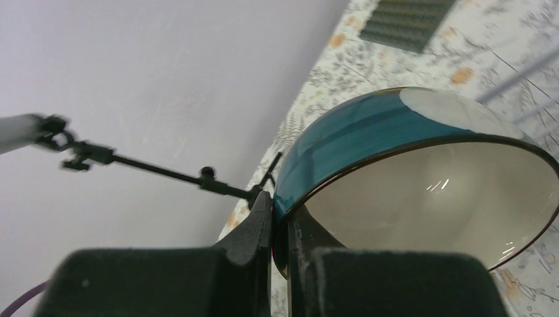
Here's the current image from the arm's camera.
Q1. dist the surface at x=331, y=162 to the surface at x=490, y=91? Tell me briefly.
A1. Taking depth into account, the surface at x=331, y=162 and the surface at x=490, y=91 are 27.5 cm apart.

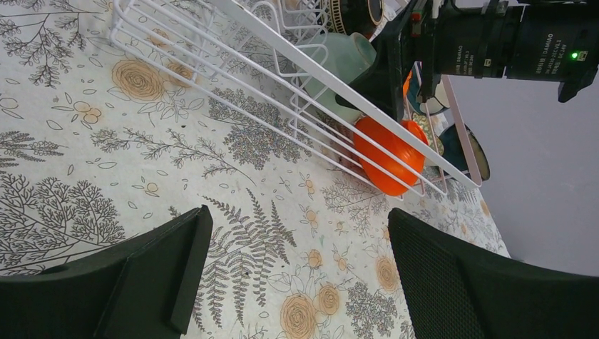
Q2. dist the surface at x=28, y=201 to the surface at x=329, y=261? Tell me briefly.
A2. Taking depth into account, the surface at x=28, y=201 and the surface at x=329, y=261 are 24.1 cm apart.

